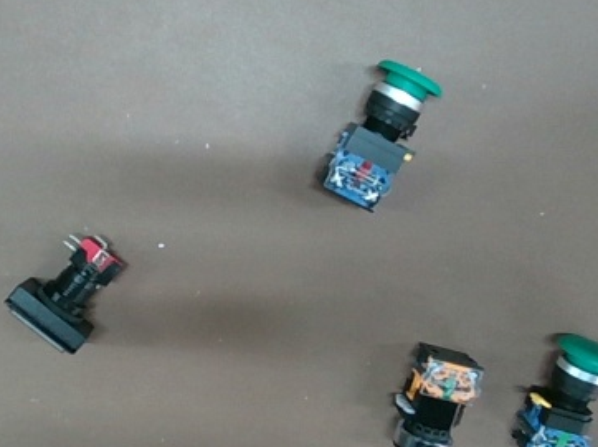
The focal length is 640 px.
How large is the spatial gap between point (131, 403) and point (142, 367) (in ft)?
0.087

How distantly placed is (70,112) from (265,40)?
120 mm

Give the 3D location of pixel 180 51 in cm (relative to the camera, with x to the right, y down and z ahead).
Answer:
(-6.8, -9.8, 36.4)

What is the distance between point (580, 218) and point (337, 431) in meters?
0.200

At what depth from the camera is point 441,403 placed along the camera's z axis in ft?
1.276

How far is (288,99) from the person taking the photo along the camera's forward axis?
1.229 feet

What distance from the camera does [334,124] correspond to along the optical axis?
38.0cm

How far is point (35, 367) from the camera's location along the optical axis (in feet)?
1.274

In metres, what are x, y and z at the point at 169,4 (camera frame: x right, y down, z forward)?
(-0.073, -0.124, 0.359)

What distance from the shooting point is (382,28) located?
37.3cm

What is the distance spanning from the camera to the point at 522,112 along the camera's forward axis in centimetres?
38.9

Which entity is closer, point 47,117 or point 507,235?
point 47,117

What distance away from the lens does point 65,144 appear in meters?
0.366

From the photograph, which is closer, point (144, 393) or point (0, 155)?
point (0, 155)

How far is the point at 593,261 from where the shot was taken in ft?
1.344

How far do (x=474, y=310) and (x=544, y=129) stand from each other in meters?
0.116

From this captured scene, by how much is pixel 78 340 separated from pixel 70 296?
1.05 inches

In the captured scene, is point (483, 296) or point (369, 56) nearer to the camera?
point (369, 56)

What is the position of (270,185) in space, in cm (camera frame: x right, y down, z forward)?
(-1.8, -2.2, 38.2)

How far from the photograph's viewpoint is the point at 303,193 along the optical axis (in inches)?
15.15

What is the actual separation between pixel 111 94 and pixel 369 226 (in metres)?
0.171
